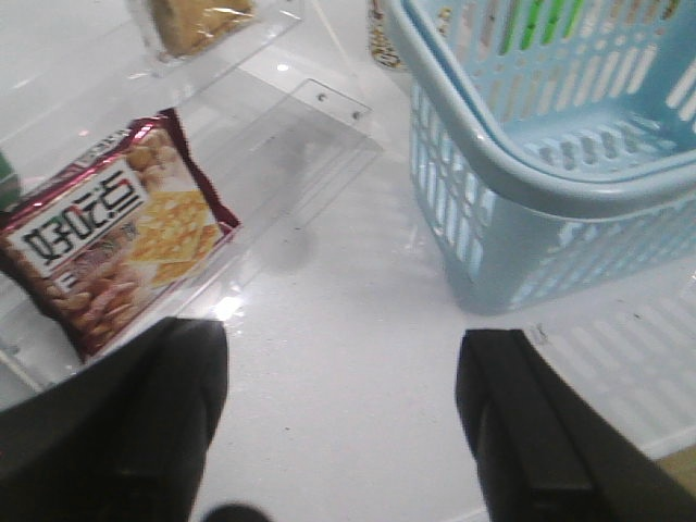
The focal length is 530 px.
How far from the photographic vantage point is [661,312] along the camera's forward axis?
0.41 metres

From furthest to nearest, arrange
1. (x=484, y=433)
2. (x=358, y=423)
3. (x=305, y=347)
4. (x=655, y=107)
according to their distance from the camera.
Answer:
1. (x=655, y=107)
2. (x=305, y=347)
3. (x=358, y=423)
4. (x=484, y=433)

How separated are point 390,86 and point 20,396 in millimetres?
432

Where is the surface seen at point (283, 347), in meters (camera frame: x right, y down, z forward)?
(-0.049, 0.082, 0.398)

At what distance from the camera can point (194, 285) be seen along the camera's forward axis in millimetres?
425

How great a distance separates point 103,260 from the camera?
0.35 metres

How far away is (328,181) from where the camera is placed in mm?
493

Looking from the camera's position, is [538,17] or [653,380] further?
[538,17]

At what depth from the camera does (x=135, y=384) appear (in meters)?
0.09

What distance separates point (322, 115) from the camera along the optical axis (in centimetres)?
54.4

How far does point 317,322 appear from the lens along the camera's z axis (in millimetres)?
409

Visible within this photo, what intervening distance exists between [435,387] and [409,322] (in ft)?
0.17

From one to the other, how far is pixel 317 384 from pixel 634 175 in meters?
0.24

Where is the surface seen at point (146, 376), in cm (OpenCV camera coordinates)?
(-3.5, 2.4, 9.2)

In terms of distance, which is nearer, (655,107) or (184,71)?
(184,71)

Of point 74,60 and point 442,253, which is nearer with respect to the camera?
point 442,253

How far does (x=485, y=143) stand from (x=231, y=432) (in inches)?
9.92

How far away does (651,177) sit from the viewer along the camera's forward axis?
24.6cm

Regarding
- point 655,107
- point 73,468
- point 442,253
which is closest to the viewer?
point 73,468

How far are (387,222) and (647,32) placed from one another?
27.6cm

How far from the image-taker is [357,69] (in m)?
0.59

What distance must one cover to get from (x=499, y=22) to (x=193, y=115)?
310 millimetres

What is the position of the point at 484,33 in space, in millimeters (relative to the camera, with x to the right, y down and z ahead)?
(104, -156, 411)
